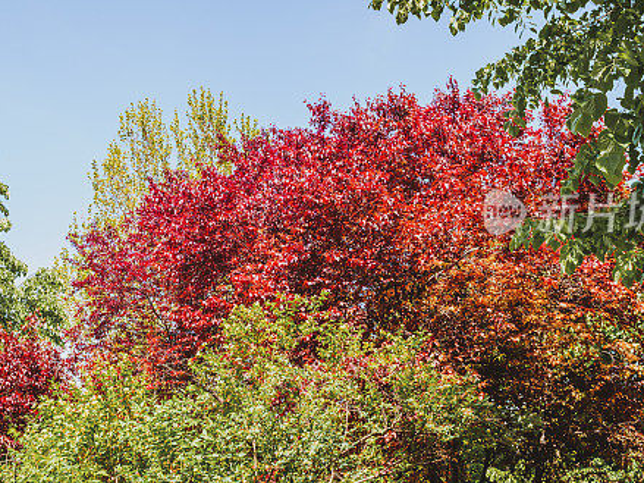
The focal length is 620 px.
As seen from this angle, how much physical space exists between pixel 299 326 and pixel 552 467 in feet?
18.1

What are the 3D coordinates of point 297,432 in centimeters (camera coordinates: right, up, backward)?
(-31, -209, -702)

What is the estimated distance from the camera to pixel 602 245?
455 cm

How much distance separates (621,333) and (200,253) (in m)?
7.23

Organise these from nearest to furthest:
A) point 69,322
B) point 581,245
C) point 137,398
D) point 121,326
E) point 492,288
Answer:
1. point 581,245
2. point 137,398
3. point 492,288
4. point 121,326
5. point 69,322

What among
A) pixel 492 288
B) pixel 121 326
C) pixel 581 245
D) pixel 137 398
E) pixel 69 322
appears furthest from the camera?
pixel 69 322

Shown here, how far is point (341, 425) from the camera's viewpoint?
7951 mm

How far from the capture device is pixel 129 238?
14.6 m

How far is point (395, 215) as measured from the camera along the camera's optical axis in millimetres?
10576

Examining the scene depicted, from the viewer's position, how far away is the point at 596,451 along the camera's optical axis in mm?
11492

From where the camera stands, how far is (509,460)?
11.8m

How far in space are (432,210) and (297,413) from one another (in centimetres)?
465

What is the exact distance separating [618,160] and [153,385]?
8928mm

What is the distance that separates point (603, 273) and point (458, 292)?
2.30 meters

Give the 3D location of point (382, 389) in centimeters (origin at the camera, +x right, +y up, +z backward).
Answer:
(77, -203, -894)

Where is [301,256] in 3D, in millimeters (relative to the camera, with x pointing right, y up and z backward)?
(-388, -246, -10752)

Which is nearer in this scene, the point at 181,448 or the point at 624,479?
the point at 181,448

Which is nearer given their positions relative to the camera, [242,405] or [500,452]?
[242,405]

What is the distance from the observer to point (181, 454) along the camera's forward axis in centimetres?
696

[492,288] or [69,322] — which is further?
[69,322]

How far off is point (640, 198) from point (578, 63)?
5.32 ft

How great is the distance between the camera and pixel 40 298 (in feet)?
54.4

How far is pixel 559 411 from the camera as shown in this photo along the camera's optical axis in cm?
1118
